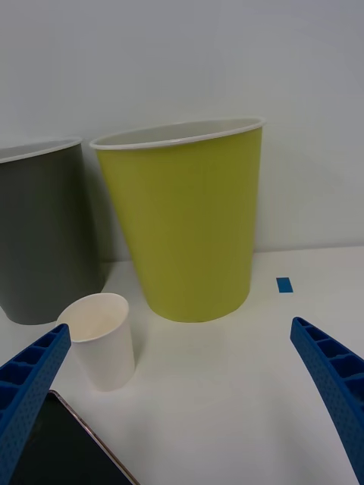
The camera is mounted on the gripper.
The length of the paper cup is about 10 centimetres.
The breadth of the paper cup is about 6 centimetres.
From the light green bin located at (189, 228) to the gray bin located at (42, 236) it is 19 centimetres.
